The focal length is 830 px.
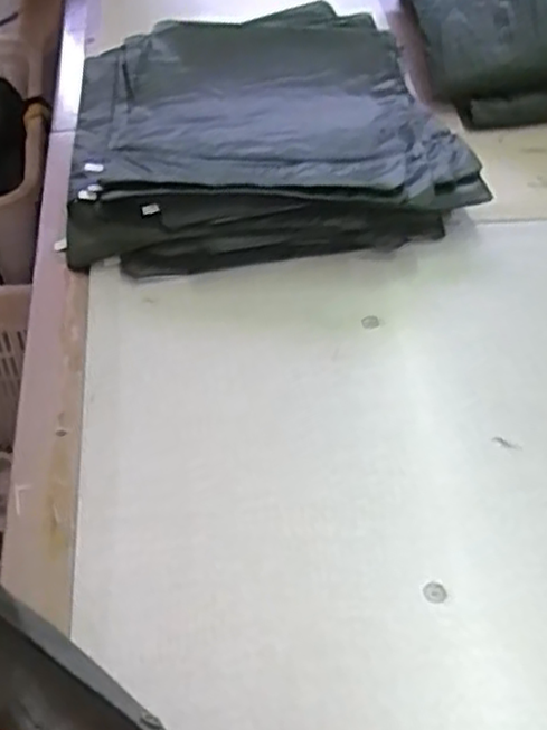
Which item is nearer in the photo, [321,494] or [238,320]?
[321,494]

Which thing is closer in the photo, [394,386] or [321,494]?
[321,494]

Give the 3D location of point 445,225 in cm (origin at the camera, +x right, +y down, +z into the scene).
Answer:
(15.7, -12.8, 77.9)

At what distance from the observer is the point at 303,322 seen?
693 millimetres

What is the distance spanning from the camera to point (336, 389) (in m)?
0.648

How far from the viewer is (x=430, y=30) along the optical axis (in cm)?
93.0

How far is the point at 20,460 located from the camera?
59.6 centimetres

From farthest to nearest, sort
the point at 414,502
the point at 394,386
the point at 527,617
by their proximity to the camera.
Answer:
the point at 394,386
the point at 414,502
the point at 527,617

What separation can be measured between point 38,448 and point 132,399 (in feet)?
0.266

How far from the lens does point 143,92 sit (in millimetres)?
874

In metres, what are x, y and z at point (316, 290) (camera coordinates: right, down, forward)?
(0.036, -0.064, 0.721)

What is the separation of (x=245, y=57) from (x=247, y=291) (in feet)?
1.134

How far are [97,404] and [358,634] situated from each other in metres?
0.258

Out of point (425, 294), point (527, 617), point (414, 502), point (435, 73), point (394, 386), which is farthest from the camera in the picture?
point (435, 73)

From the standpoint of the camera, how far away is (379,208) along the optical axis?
2.380 ft

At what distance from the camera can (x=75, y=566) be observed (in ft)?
1.773

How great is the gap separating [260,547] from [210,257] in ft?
0.916

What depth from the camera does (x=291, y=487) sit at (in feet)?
1.920

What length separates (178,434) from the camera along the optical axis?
609 mm

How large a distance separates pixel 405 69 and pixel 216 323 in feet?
1.333

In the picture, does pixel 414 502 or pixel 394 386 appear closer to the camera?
pixel 414 502

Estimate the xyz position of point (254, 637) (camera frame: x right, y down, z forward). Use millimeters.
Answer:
(-12, 171, 516)

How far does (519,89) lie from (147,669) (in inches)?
27.22
